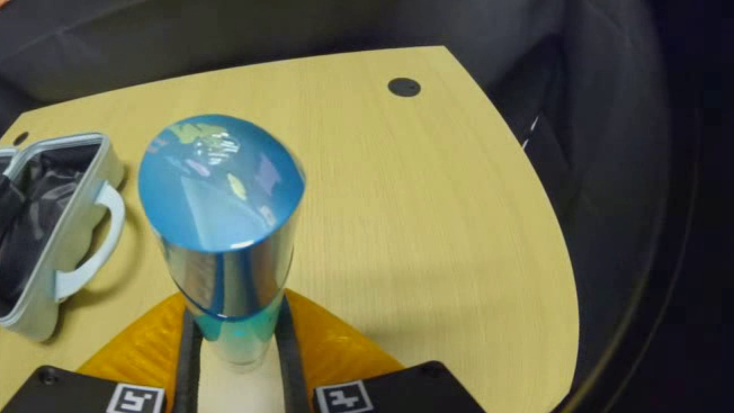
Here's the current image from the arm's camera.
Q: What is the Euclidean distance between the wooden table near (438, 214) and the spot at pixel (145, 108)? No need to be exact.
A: Around 20 inches.
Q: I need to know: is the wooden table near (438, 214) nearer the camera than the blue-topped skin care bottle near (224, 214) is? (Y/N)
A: N.
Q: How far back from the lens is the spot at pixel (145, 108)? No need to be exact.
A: Around 20 inches.
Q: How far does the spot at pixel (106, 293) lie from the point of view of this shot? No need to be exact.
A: Around 12 inches.
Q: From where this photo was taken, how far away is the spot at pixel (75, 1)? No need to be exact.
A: Around 16 inches.
